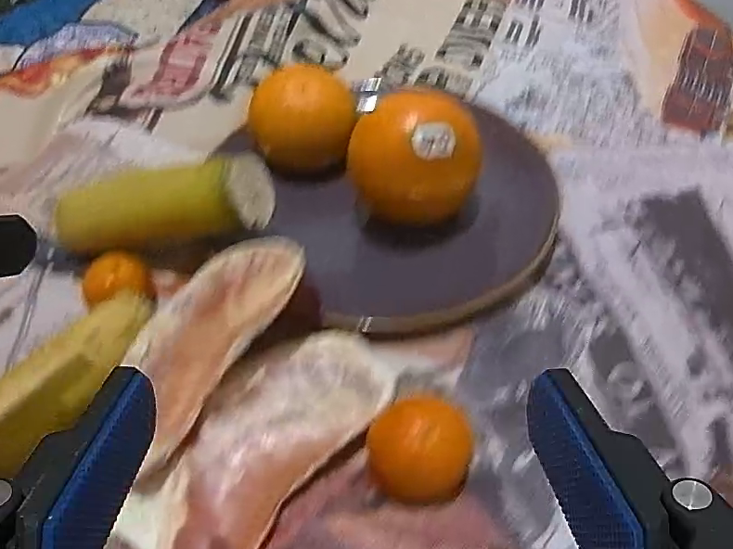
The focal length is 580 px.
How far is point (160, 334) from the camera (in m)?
0.205
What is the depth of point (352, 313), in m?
0.244
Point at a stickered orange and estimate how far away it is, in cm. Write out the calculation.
Pixel: (413, 159)
Endpoints: (414, 89), (414, 225)
Apparent span = 225 − 89 = 136 px
Physical span ≈ 6.6 cm
Distance from the camera = focal length × physical span / apparent span = 580 × 6.6 / 136 = 28.1 cm
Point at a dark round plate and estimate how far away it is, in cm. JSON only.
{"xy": [378, 276], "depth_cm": 26.9}
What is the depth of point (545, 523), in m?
0.173
